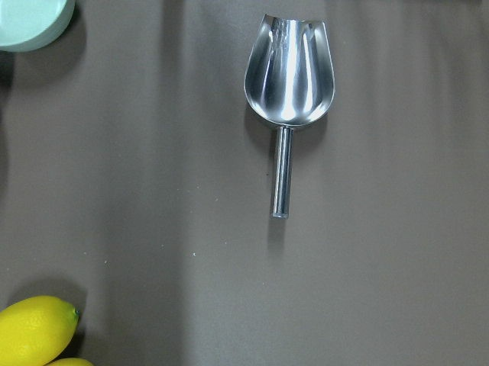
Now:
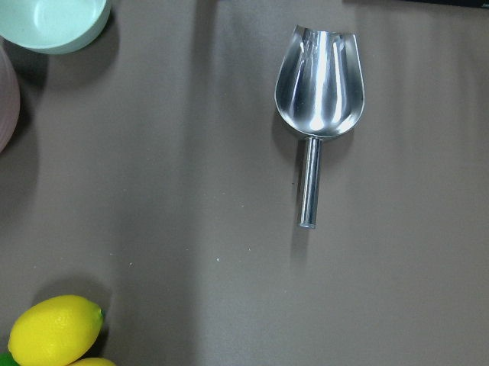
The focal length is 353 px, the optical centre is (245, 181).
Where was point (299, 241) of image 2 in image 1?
[275, 232]
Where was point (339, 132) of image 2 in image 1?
[310, 120]
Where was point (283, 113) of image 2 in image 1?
[253, 104]
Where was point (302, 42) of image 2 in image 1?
[271, 31]
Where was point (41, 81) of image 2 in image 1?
[8, 80]
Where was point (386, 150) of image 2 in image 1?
[360, 138]
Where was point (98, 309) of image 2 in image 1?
[73, 309]
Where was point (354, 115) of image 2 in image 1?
[325, 103]
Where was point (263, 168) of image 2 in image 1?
[237, 161]
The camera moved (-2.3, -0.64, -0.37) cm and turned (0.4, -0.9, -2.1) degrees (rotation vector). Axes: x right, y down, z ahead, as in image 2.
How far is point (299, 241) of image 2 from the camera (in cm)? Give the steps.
Same point in image 1: (275, 232)
Lens distortion: small
With the camera's turn undone = (275, 232) rotated by (-0.4, 0.9, 2.1) degrees = (279, 236)
Disparity in x = 279 - 299 = -20 px
Pixels from centre = 279 - 245 = 34 px
Depth = (focal length · move right - pixels from centre · move ahead) / disparity = (353 · (-2.3) - 34 · (-0.37)) / (-20) = (-811.9 - (-12.58)) / (-20) = -799.32 / (-20) = 40.0 cm
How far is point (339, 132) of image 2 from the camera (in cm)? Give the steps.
Same point in image 1: (310, 120)
Lens distortion: small
With the camera's turn undone = (310, 120) rotated by (-0.4, 0.9, 2.1) degrees = (318, 125)
Disparity in x = 318 - 339 = -21 px
Pixels from centre = 318 - 245 = 73 px
Depth = (focal length · move right - pixels from centre · move ahead) / disparity = (353 · (-2.3) - 73 · (-0.37)) / (-21) = (-811.9 - (-27.01)) / (-21) = -784.89 / (-21) = 37.4 cm
